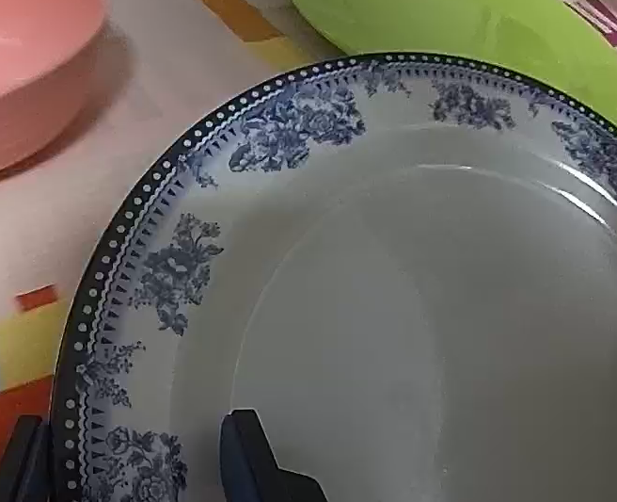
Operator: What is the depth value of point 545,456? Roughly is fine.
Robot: 14 cm
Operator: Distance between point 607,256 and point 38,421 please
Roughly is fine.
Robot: 17 cm
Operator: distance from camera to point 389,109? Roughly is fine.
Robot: 17 cm
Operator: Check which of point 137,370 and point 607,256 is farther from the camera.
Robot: point 607,256
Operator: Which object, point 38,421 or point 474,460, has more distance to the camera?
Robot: point 474,460
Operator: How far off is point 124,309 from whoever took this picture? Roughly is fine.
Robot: 12 cm
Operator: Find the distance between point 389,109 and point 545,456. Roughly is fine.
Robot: 11 cm
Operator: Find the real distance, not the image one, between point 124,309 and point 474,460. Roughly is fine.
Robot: 9 cm
